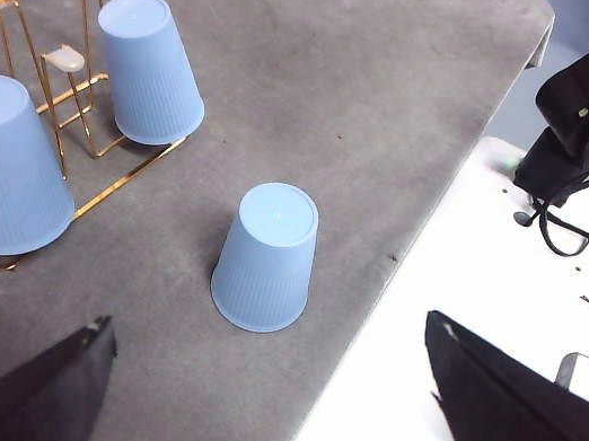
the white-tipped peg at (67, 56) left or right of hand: left
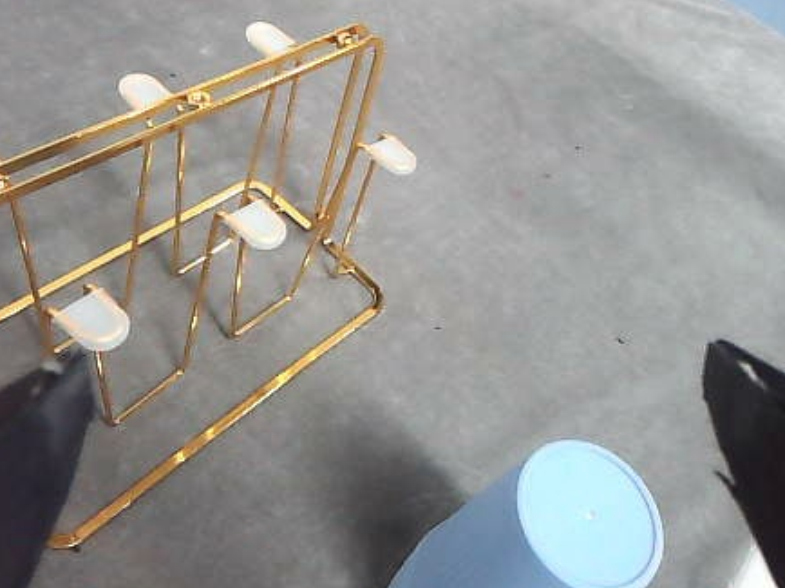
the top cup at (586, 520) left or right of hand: right
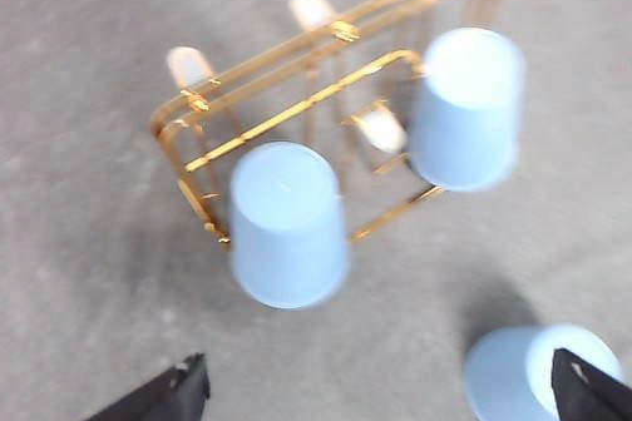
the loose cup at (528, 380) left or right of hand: right
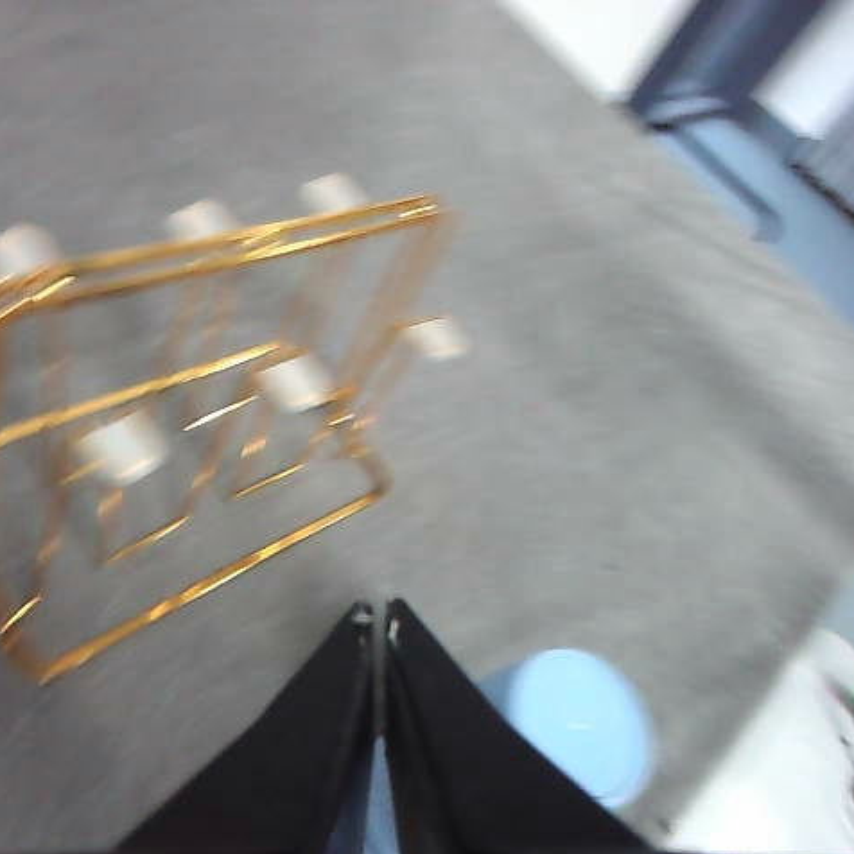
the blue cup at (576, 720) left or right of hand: right
